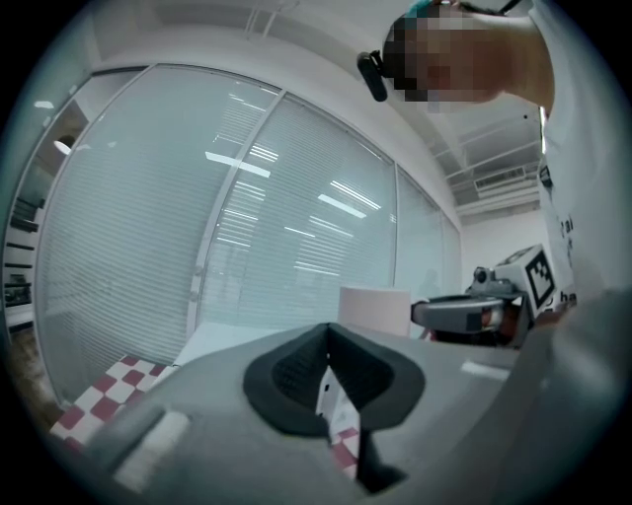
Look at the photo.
What's the camera's distance to the point at (243, 212) in centimetres?
59.1 centimetres
Which has the larger distance to the camera, the point at (212, 248) or the point at (448, 259)?
the point at (448, 259)
Is the point at (282, 254) located more distant from the camera compared to the point at (336, 137)? Return a boolean.
false
From the camera, how far is the point at (325, 279) in centimetres?
75.8 centimetres
